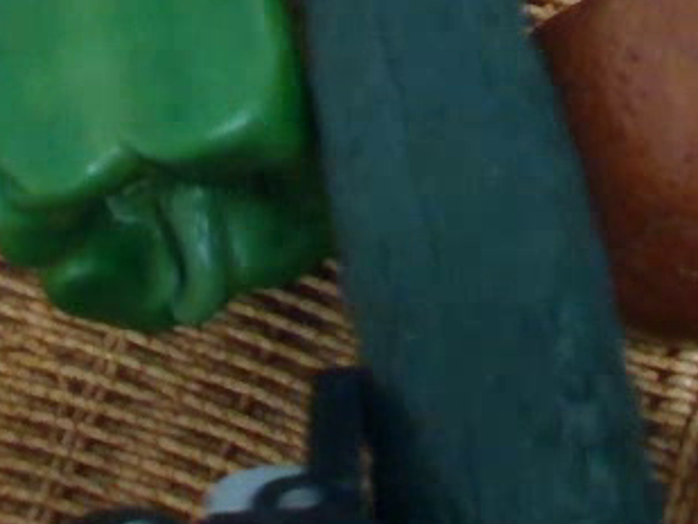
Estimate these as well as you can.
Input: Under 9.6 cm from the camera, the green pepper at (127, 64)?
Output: No.
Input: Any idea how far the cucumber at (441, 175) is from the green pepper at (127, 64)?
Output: Around 7.3 cm.
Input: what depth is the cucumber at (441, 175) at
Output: It's 17.8 cm away.
